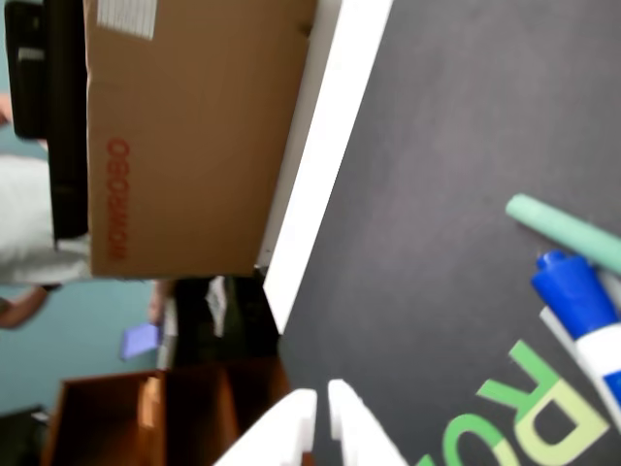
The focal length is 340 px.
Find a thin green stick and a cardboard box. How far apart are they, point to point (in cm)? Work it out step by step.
Thin green stick: at (568, 232), depth ≈ 11.5 cm
Cardboard box: at (195, 126), depth ≈ 40.7 cm
Offset in the image plane ≈ 26.0 cm
Depth offset = 40.7 - 11.5 = 29.2 cm
Distance = sqrt(offset in the image plane^2 + depth offset^2) = sqrt(26.0^2 + 29.2^2) = 39.1 cm
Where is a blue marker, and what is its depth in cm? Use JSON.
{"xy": [583, 316], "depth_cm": 10.3}
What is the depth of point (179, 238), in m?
0.475
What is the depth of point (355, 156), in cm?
24.7
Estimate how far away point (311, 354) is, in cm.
28.9
